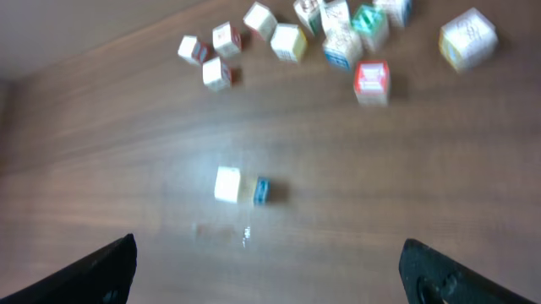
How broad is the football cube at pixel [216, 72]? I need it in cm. About 4.0 cm.
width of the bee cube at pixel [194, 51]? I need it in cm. About 4.6 cm.
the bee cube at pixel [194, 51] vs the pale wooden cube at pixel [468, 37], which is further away The bee cube.
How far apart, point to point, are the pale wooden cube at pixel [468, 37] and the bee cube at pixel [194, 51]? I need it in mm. About 349 mm.
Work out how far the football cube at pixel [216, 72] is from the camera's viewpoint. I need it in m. About 0.387 m.
